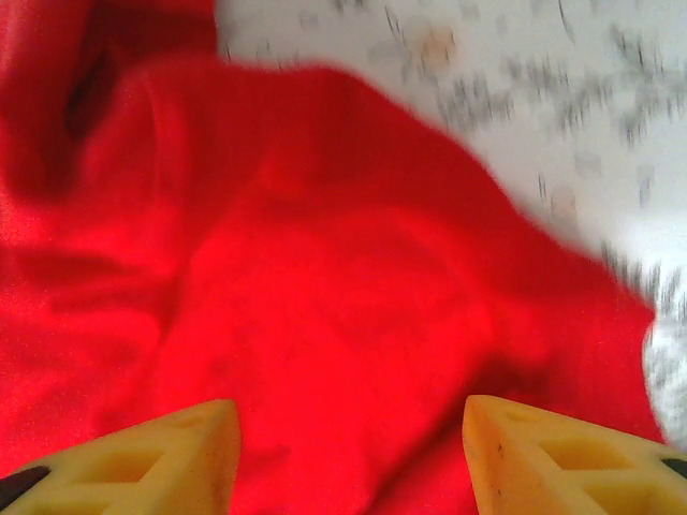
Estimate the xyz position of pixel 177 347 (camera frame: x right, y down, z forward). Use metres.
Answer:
(-0.063, 0.034, 0.157)

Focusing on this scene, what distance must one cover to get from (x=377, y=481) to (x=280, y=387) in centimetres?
4.7

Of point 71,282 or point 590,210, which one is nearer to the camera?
point 590,210

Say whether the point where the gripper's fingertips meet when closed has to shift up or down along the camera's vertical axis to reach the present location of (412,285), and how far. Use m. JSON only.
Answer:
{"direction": "up", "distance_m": 0.026}

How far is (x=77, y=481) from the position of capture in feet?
0.199

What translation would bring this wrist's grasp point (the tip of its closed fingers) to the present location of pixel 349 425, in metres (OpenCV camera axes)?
(0.000, 0.024, 0.054)

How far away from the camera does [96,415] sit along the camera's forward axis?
0.165 metres

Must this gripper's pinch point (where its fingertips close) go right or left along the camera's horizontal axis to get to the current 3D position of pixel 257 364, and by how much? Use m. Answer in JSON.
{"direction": "left", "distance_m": 0.034}

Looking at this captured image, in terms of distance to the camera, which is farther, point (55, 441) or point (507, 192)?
point (55, 441)

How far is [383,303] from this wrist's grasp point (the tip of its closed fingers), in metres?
0.055

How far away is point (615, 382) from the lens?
0.444 feet

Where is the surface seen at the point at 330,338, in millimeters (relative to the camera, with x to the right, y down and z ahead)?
(-6, 29, 147)

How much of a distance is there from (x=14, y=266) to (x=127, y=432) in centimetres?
12.0

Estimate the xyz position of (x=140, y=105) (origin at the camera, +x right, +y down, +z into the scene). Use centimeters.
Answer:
(-7.2, -5.2, 14.4)

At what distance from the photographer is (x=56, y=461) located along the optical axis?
6.6 cm

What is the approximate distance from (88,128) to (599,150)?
17.4 cm

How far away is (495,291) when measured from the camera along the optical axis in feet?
0.443

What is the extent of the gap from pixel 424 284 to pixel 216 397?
3.43 inches

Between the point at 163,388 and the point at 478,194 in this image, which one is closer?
the point at 478,194

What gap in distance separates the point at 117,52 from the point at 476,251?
141 mm

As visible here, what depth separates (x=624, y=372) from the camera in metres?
0.135

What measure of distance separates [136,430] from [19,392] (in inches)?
5.26

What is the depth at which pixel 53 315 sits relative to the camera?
0.159 metres

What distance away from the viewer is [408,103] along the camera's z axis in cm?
13.7

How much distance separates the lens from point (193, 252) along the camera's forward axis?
0.151 meters
